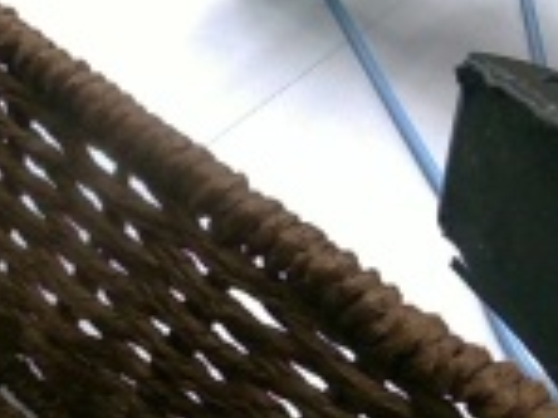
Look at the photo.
**Question:** Work out how far pixel x=201, y=250 is from the camera's viewpoint. In mm, please. Digits only.
**Answer:** 149

**Question:** What's the z-distance of pixel x=141, y=303 from the camera? In mm, please. Digits only.
**Answer:** 166

**Question:** How far does pixel x=537, y=408 lie from the point of view of this shot? In mm, please. Digits only.
**Answer:** 123

**Question:** Pixel x=156, y=212 is how far from the camera? In mm, please. Digits only.
**Answer:** 153

**Question:** From the camera's point of view, which is nearer: pixel x=393, y=193 or pixel x=103, y=382?
**Answer:** pixel x=103, y=382

